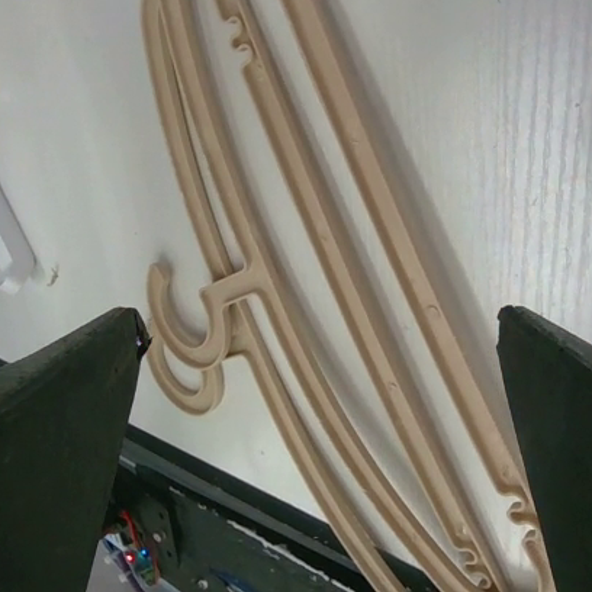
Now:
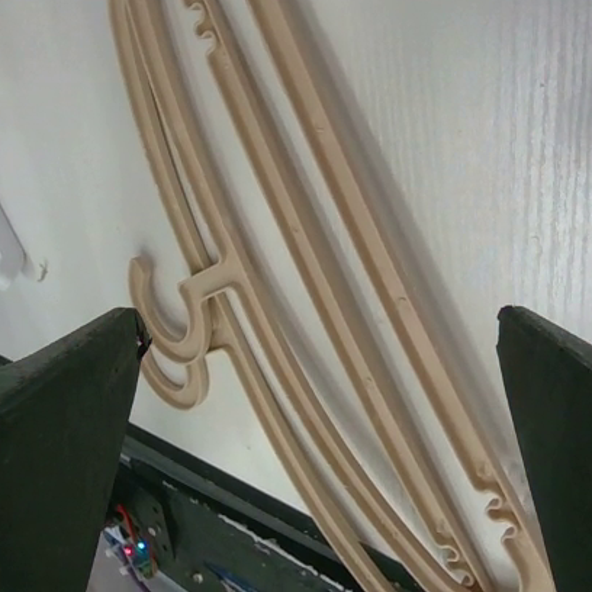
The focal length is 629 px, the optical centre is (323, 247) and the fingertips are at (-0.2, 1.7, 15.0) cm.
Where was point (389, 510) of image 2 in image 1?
[409, 514]
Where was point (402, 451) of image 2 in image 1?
[424, 456]
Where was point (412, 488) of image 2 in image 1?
[433, 492]
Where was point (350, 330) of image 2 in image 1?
[377, 336]
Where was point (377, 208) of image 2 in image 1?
[409, 218]
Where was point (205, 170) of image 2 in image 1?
[234, 179]
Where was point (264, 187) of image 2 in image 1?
[295, 197]
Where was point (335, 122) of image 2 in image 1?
[372, 135]
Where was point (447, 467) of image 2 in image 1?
[470, 472]
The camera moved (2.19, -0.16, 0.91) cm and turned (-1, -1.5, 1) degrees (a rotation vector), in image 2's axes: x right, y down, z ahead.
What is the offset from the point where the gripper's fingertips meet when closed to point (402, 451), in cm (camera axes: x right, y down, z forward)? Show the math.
In image 1: (424, 456)
Lens distortion: small
Without the rotation = (424, 456) rotated by (1, 1.5, -1) degrees = (444, 443)
Disparity in x = 444 - 402 = 42 px
Pixels from centre = 444 - 323 = 121 px
Depth = (focal length · move right - pixels from centre · move ahead) / disparity = (629 · 2.19 - 121 · 0.91) / 42 = (1377.51 - 110.11) / 42 = 1267.4 / 42 = 30.2 cm
Right of the camera = (x - centre x) · depth / focal length = (402 - 323) · 30.2 / 629 = 3.8 cm
Down from the camera = (y - centre y) · depth / focal length = (451 - 247) · 30.2 / 629 = 9.8 cm
From the fingertips = (right, down, depth) - fingertips = (3.8, 9.8, 30.2) - (-0.2, 1.7, 15.0) = (4.0, 8.1, 15.2) cm
Between the fingers? no
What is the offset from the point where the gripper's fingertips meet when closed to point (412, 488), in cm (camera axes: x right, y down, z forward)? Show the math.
In image 1: (433, 492)
Lens distortion: small
Without the rotation = (433, 492) rotated by (1, 1.5, -1) degrees = (453, 479)
Disparity in x = 453 - 412 = 41 px
Pixels from centre = 453 - 323 = 130 px
Depth = (focal length · move right - pixels from centre · move ahead) / disparity = (629 · 2.19 - 130 · 0.91) / 41 = (1377.51 - 118.3) / 41 = 1259.21 / 41 = 30.7 cm
Right of the camera = (x - centre x) · depth / focal length = (412 - 323) · 30.7 / 629 = 4.3 cm
Down from the camera = (y - centre y) · depth / focal length = (488 - 247) · 30.7 / 629 = 11.8 cm
From the fingertips = (right, down, depth) - fingertips = (4.3, 11.8, 30.7) - (-0.2, 1.7, 15.0) = (4.5, 10.1, 15.7) cm
Between the fingers? no
